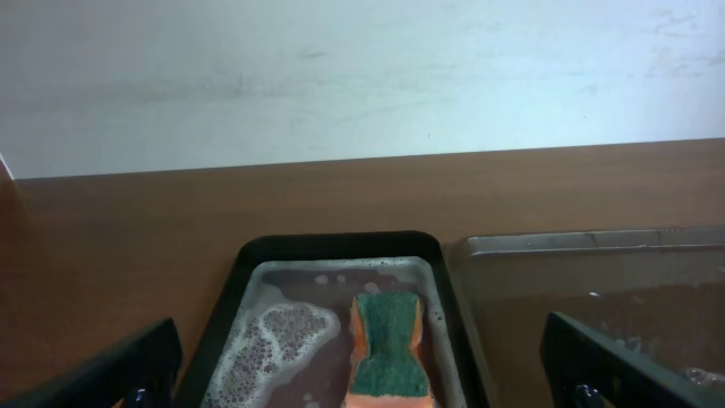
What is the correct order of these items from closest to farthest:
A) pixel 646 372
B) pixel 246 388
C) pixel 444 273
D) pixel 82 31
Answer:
pixel 646 372 → pixel 246 388 → pixel 444 273 → pixel 82 31

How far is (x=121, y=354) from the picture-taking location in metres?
0.07

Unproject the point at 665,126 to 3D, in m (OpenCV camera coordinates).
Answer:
(0.536, -0.140, 0.648)

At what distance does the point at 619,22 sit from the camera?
0.56 meters

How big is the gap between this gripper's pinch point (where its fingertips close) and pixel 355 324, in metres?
0.21

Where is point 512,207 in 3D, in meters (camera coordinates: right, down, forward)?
(0.192, 0.004, 0.476)

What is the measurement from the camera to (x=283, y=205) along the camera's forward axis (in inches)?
19.86

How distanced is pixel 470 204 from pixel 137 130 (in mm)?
533

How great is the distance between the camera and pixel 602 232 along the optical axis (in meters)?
0.40

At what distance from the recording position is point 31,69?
54.0cm

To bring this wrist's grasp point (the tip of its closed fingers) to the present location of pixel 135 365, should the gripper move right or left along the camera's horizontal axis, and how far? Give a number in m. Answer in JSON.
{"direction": "left", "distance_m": 0.047}

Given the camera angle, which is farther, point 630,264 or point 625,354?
point 630,264

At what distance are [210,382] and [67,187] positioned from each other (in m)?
0.51

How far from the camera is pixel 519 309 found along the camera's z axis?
321 millimetres

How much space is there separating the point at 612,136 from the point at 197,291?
2.314 feet

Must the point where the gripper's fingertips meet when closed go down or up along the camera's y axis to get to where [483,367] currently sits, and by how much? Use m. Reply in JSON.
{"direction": "down", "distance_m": 0.081}

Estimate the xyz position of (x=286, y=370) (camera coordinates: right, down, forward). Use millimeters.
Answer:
(-58, 121, 269)

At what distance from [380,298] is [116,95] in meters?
0.54

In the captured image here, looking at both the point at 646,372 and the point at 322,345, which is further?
the point at 322,345

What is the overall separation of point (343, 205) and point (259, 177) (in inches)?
6.78

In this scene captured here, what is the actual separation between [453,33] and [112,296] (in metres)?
0.55

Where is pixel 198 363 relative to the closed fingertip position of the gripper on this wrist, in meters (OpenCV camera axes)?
(-0.117, 0.079, 0.166)

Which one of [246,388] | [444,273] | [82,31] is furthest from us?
[82,31]

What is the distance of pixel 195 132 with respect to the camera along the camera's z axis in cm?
60.0

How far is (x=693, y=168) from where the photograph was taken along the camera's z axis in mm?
559

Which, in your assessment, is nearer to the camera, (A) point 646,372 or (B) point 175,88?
(A) point 646,372

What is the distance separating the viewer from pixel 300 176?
0.58m
